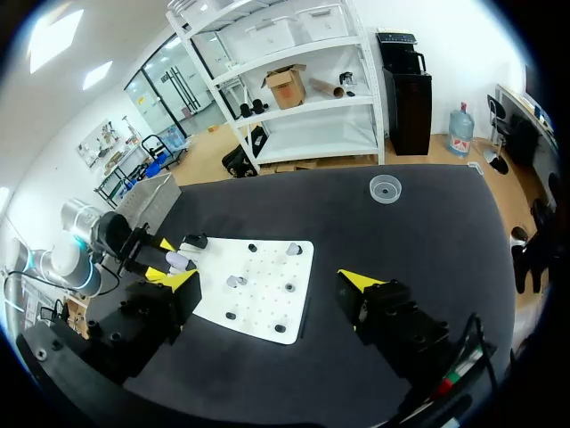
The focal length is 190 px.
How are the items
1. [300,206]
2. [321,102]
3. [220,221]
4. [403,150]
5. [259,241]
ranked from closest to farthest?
1. [259,241]
2. [300,206]
3. [220,221]
4. [321,102]
5. [403,150]

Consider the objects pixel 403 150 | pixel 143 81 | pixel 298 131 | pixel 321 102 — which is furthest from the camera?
pixel 143 81

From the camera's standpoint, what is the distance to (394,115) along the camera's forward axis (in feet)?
3.87

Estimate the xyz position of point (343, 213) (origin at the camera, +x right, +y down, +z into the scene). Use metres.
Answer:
(0.118, 0.009, 0.307)

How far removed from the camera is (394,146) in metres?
1.39

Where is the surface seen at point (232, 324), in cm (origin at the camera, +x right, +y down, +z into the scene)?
(-6.2, 17.5, 24.1)

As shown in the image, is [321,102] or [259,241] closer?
[259,241]

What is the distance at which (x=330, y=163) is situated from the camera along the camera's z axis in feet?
5.13

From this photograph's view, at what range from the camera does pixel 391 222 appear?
26.0 centimetres

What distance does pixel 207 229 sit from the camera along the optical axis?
1.342 ft

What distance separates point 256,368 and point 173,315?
207mm

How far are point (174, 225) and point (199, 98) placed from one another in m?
3.79

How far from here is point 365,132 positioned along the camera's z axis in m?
1.41

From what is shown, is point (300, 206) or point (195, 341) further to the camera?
point (300, 206)

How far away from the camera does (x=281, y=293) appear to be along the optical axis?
9.85 inches

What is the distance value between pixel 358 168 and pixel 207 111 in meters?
3.99

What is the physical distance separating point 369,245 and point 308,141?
1527mm

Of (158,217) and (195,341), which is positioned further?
(158,217)

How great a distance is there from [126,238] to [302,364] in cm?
38.1

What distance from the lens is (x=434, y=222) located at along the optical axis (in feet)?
0.73

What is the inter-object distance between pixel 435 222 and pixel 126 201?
994mm

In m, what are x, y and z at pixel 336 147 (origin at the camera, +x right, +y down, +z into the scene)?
(0.505, -0.492, 1.424)

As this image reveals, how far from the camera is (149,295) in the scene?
0.07 meters
